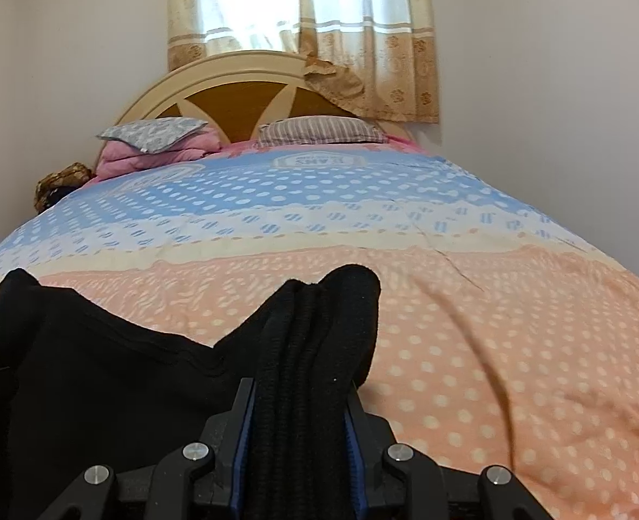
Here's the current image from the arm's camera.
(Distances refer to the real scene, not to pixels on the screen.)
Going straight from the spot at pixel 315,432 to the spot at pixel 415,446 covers 4.4 inches.
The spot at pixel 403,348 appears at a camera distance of 9.6 inches.
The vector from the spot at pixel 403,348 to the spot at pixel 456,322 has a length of 2.6 inches.
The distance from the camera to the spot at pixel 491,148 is 62.8 inches.
